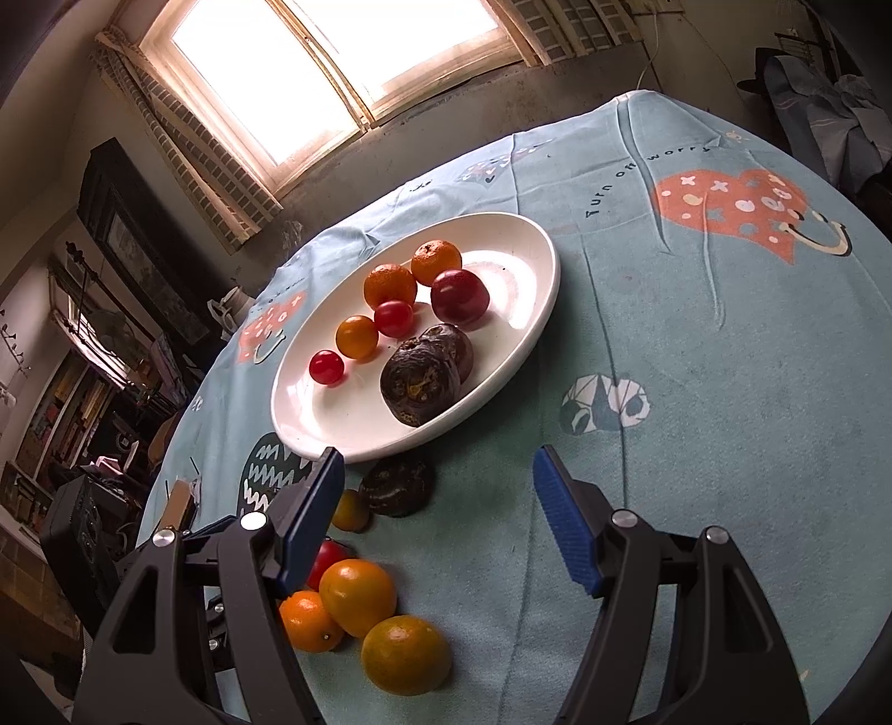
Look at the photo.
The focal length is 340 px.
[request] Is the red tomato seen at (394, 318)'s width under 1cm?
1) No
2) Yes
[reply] 1
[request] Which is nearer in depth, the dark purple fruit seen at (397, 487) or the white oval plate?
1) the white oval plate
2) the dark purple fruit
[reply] 2
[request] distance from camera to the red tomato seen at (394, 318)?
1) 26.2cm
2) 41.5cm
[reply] 1
